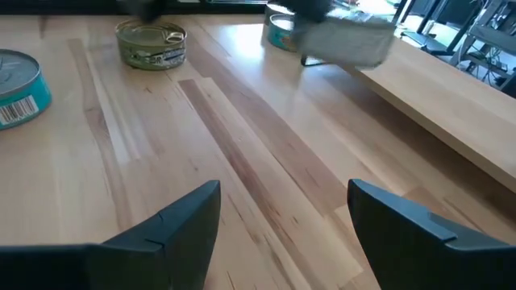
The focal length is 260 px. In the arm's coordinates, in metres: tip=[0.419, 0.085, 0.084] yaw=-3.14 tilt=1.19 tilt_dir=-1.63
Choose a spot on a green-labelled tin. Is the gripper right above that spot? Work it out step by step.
Green-labelled tin: at (151, 43)
Spot straight below the gripper: (257, 276)
Gap right in the picture ≈ -0.142 m
Gap up in the picture ≈ 0.253 m
Picture right, in the arm's axes = (cos(yaw), sin(yaw)) = (cos(-3.14), sin(-3.14)) = (-1.000, -0.002)
Picture up, in the arm's axes = (-sin(yaw), cos(yaw)) = (0.002, -1.000)
Move = gap right * picture right + gap up * picture up = -0.142 * (-1.000, -0.002) + 0.253 * (0.002, -1.000) = (0.143, -0.253) m
New position = tip + move = (0.419, 0.085) + (0.143, -0.253) = (0.562, -0.168) m
Distance to move = sqrt(0.143^2 + (-0.253)^2) = 0.291 m
Lined up (within 0.02 m)? 0.291 >= 0.02, so no
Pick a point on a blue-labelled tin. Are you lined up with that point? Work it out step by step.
Blue-labelled tin: at (26, 97)
Spot straight below the gripper: (257, 276)
Gap right in the picture ≈ -0.207 m
Gap up in the picture ≈ 0.123 m
Picture right, in the arm's axes = (cos(yaw), sin(yaw)) = (cos(-3.14), sin(-3.14)) = (-1.000, -0.002)
Picture up, in the arm's axes = (-sin(yaw), cos(yaw)) = (0.002, -1.000)
Move = gap right * picture right + gap up * picture up = -0.207 * (-1.000, -0.002) + 0.123 * (0.002, -1.000) = (0.207, -0.123) m
New position = tip + move = (0.419, 0.085) + (0.207, -0.123) = (0.626, -0.038) m
Distance to move = sqrt(0.207^2 + (-0.123)^2) = 0.241 m
Lined up (within 0.02 m)? 0.241 >= 0.02, so no
